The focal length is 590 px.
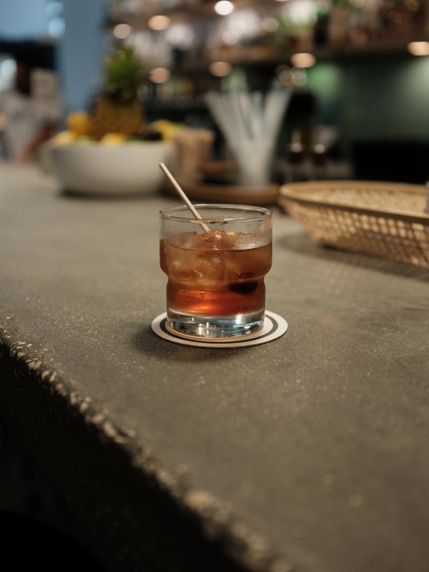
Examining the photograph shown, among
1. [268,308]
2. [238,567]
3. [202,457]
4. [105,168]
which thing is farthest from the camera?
[105,168]

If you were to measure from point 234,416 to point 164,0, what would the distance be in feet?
18.6

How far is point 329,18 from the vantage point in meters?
4.02

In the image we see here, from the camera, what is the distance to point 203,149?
1.63 m

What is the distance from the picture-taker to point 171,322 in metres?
0.59

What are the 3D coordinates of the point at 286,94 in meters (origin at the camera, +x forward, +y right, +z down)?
(1.42, 0.17, -0.46)

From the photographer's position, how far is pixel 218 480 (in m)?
0.34

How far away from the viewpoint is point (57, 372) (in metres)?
0.48

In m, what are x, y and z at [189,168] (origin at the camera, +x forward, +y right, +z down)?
(1.62, -0.07, -0.32)

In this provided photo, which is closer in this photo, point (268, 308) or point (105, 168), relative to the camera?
point (268, 308)

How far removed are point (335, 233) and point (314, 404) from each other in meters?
0.52

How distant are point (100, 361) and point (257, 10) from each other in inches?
195

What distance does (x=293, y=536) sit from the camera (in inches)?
11.5

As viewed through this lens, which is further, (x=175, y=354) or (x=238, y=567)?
(x=175, y=354)

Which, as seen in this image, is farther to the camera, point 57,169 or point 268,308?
point 57,169

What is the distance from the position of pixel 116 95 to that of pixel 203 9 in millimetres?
3580

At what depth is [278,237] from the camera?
1076 mm

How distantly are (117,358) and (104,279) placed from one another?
302mm

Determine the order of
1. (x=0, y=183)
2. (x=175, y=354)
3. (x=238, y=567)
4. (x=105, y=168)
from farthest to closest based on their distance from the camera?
(x=0, y=183), (x=105, y=168), (x=175, y=354), (x=238, y=567)

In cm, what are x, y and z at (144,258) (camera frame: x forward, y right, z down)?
(94, -11, -4)

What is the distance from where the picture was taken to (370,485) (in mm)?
335

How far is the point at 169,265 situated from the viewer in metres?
0.59

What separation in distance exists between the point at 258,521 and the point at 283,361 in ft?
0.73
